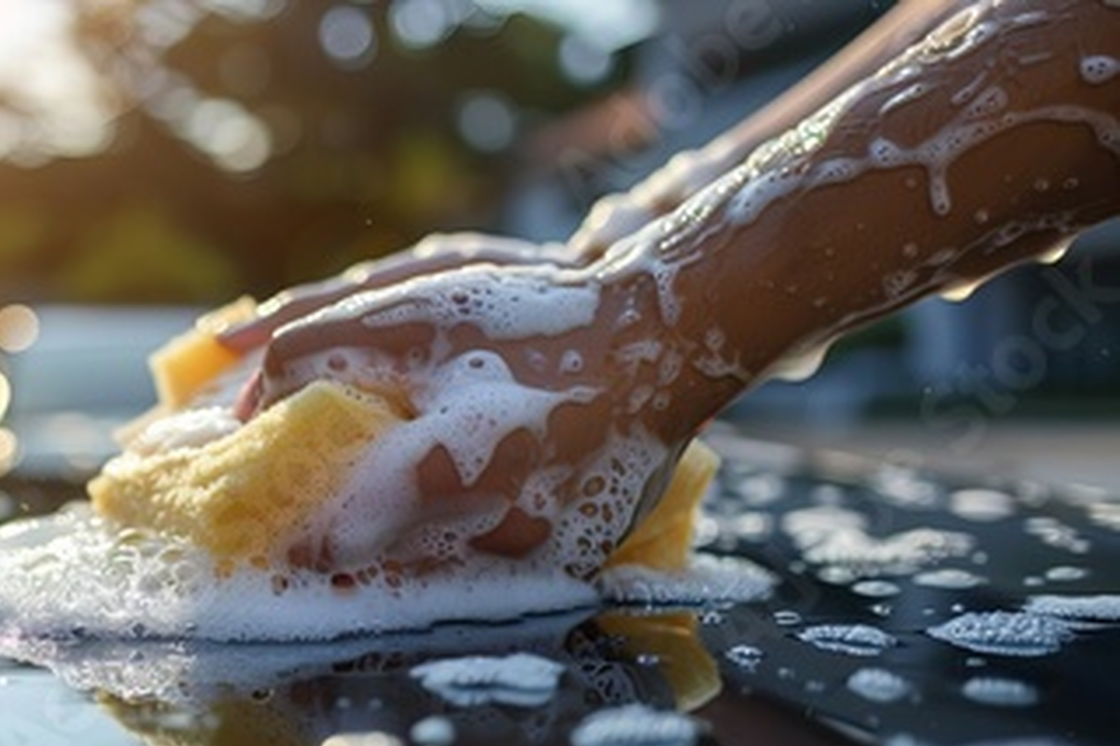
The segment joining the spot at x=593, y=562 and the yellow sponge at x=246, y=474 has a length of 4.2 inches.
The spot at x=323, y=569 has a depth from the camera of 28.4 inches.
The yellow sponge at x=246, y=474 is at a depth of 28.8 inches.
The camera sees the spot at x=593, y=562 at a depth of 29.5 inches.
